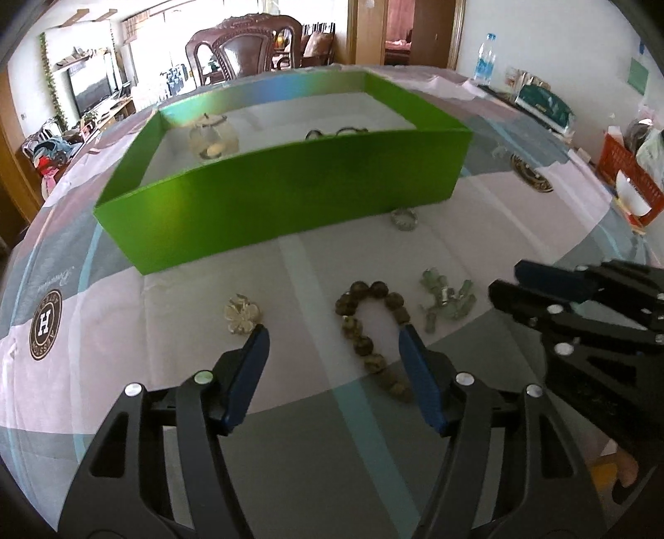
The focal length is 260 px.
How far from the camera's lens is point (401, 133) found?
0.463 ft

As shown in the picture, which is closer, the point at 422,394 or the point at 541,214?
the point at 422,394

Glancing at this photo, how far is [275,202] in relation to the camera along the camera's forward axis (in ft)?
0.51

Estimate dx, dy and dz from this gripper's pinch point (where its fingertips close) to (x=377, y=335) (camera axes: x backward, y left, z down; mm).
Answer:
(-10, -26, 7)

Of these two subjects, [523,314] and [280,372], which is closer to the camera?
[523,314]

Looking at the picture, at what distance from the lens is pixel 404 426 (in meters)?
0.11

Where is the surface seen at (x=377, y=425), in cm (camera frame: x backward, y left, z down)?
(-11.0, -2.3, 8.3)

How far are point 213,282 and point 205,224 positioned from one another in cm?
4.0

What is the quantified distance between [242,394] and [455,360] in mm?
117

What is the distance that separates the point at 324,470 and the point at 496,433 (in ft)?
0.33

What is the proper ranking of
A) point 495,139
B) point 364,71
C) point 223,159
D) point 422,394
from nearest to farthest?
point 422,394 < point 223,159 < point 364,71 < point 495,139

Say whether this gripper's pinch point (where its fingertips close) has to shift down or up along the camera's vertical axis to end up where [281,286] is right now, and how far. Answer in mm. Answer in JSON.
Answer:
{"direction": "up", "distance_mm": 20}

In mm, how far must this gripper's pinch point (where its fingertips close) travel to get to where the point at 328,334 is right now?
12

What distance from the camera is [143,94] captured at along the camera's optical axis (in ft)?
9.00

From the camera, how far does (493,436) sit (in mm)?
99

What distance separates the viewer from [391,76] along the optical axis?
20.90 inches

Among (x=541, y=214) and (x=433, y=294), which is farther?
(x=541, y=214)

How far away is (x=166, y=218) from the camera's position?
0.432 feet

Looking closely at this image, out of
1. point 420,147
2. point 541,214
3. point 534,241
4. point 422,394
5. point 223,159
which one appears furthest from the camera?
point 541,214

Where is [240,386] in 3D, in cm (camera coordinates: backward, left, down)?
(-7.6, 3.1, 4.2)

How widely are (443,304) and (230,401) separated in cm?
13.4

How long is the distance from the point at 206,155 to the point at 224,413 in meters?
0.25

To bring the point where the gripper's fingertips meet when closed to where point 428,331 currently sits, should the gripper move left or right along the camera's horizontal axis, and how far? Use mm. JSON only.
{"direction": "right", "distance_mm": 58}

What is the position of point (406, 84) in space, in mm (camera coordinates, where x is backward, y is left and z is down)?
(-475, -175, -421)

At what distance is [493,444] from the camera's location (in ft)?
0.31

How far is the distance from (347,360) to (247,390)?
65 mm

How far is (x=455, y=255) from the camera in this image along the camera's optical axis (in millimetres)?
175
